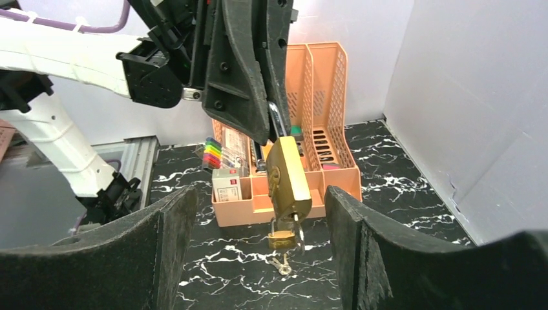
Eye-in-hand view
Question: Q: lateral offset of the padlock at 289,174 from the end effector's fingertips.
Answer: Right: 1.5 cm.

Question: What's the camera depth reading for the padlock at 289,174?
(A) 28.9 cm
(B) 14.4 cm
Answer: (B)

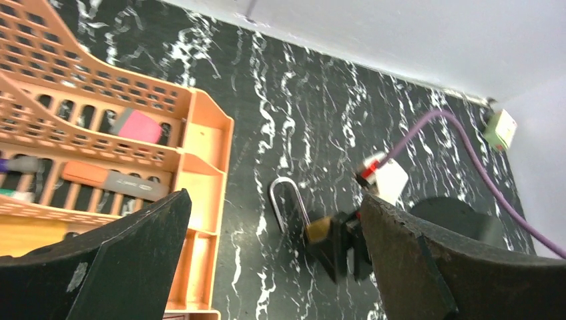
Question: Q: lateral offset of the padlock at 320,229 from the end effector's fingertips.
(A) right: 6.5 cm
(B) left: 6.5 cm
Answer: (A)

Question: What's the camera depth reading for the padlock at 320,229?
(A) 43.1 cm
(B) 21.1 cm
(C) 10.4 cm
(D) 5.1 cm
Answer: (A)

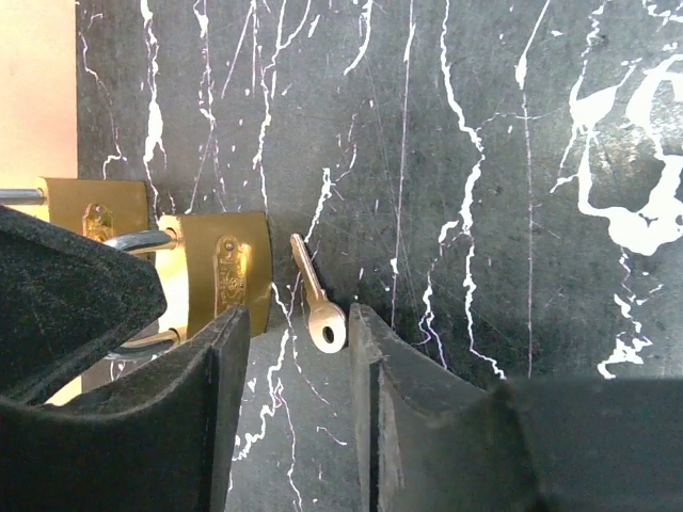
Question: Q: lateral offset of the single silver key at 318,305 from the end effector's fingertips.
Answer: Right: 0.7 cm.

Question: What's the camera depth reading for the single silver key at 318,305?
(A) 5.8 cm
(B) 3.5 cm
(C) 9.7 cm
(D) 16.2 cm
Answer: (D)

